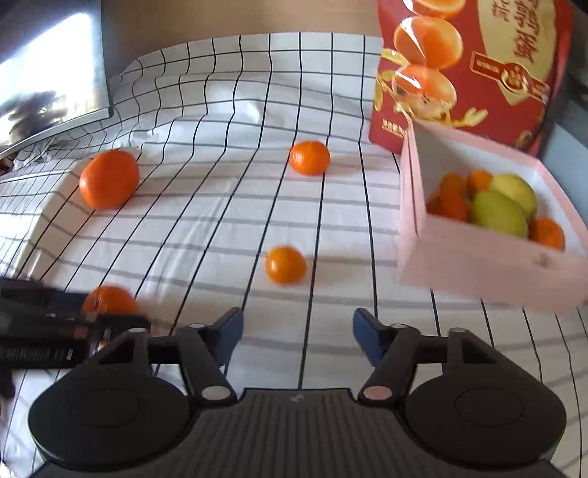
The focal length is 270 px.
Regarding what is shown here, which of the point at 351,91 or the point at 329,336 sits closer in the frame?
the point at 329,336

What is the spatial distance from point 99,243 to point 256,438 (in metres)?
0.29

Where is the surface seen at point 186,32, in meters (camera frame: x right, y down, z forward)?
(-0.183, -0.357, 0.324)

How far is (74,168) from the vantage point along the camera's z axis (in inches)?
11.12

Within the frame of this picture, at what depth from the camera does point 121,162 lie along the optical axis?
0.853 feet

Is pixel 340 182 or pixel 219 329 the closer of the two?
pixel 219 329

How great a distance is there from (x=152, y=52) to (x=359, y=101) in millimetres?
374

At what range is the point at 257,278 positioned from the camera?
8.30 inches

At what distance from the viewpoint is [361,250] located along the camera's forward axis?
0.750 feet

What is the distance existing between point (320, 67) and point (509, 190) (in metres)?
0.31

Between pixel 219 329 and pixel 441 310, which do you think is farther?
pixel 441 310

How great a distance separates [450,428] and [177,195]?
0.32 metres

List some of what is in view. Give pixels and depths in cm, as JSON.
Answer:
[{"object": "pink box", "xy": [478, 261], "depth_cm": 16.1}, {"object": "red printed bag", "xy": [478, 66], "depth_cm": 21.4}, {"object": "large orange", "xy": [109, 179], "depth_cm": 24.9}, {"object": "small mandarin", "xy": [285, 264], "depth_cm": 19.3}]

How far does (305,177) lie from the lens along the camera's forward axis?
1.018 ft

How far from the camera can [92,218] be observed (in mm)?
275

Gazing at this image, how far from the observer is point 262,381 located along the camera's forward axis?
0.15 meters

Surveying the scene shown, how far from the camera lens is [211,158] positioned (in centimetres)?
35.4

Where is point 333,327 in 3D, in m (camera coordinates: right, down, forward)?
(0.026, 0.055, 0.180)
